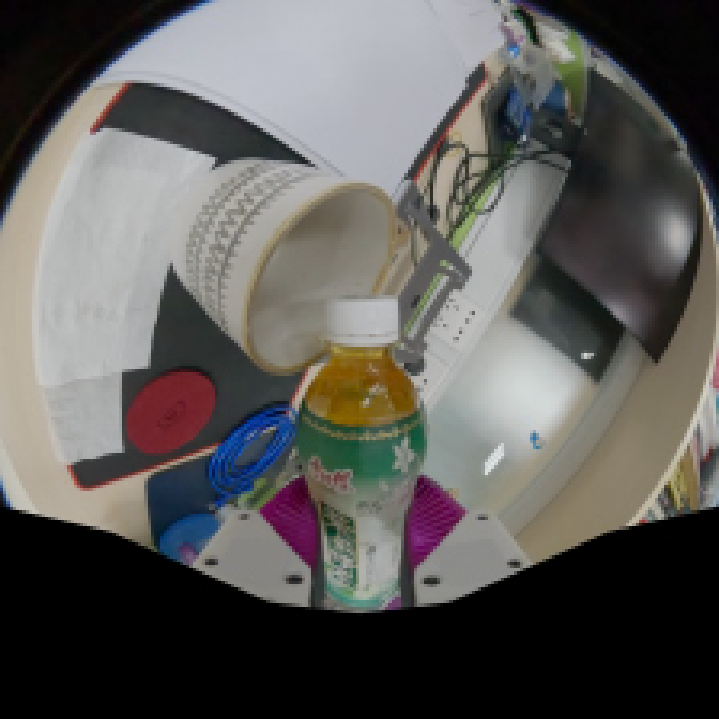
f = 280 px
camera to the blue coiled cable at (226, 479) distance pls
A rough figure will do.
31 centimeters
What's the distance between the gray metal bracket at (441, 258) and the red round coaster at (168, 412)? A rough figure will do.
35 centimeters
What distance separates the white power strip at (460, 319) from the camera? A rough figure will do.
45 centimeters
